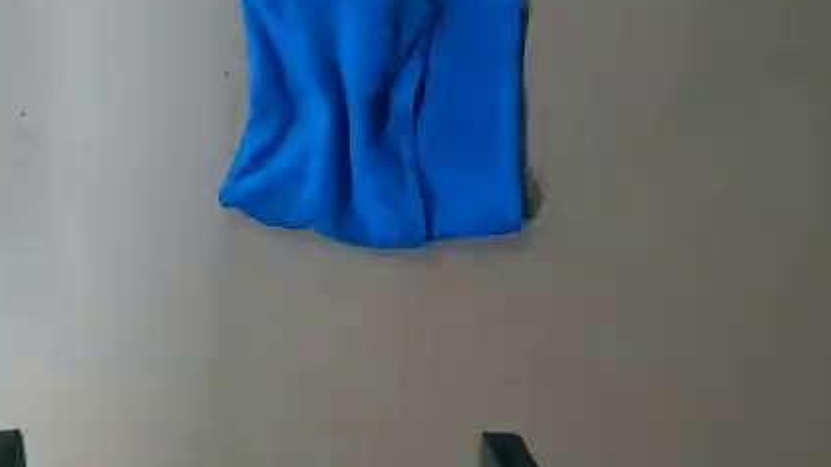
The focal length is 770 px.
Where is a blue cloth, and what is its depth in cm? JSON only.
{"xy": [384, 126], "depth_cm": 40.4}
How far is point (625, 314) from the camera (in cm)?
43.8
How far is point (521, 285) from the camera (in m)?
0.437
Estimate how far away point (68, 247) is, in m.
0.442
